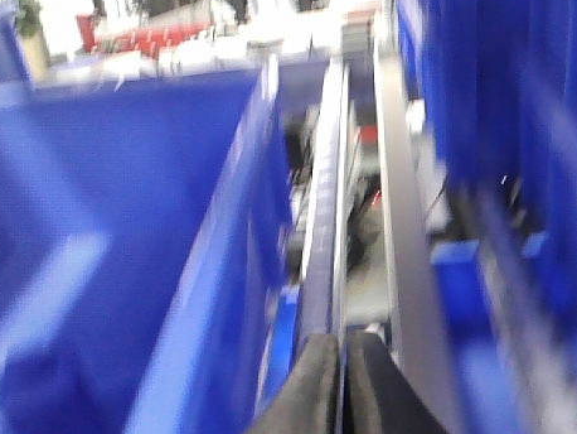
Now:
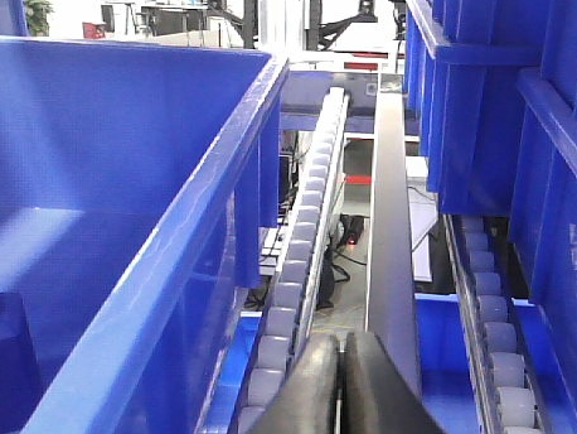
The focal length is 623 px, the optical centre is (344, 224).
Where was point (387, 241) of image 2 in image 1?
[404, 226]
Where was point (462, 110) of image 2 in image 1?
[459, 84]
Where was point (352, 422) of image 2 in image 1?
on the gripper
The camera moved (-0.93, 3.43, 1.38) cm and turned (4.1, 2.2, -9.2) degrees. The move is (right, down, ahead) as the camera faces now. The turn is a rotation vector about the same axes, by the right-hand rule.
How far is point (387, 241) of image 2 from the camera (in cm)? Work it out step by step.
Same point in image 1: (404, 226)
Lens distortion: small
With the camera's turn undone = (404, 226) rotated by (-4.1, -2.2, 9.2) degrees = (376, 278)
Parallax in y = 278 - 241 = 37 px
Pixels from centre = 278 - 224 = 54 px
Depth = (focal length * move down - pixels from centre * move ahead) / parallax = (623 * 3.43 - 54 * 1.38) / 37 = (2136.89 - 74.52) / 37 = 2062.37 / 37 = 55.7 cm
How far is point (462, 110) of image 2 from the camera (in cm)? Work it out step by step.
Same point in image 1: (459, 84)
Lens distortion: small
With the camera's turn undone = (459, 84) rotated by (-4.1, -2.2, 9.2) degrees = (450, 149)
Parallax in y = 149 - 110 = 39 px
Pixels from centre = 149 - 224 = -75 px
Depth = (focal length * move down - pixels from centre * move ahead) / parallax = (623 * 3.43 - (-75) * 1.38) / 39 = (2136.89 - (-103.5)) / 39 = 2240.39 / 39 = 57.4 cm
